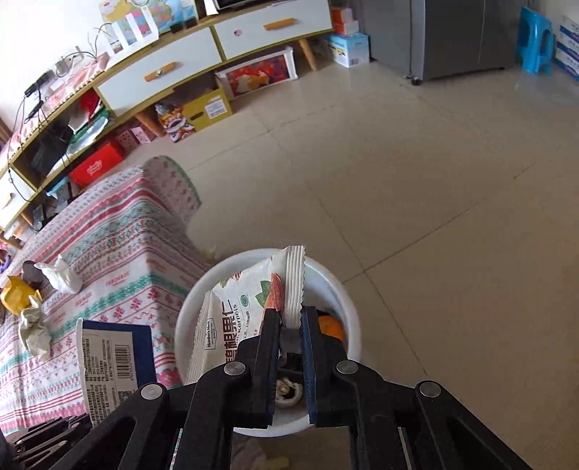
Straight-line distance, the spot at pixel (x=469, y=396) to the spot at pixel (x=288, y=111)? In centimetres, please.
About 103.1 cm.
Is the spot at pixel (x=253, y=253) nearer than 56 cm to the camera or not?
Yes.
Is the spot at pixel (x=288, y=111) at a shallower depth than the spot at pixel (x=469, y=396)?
No.
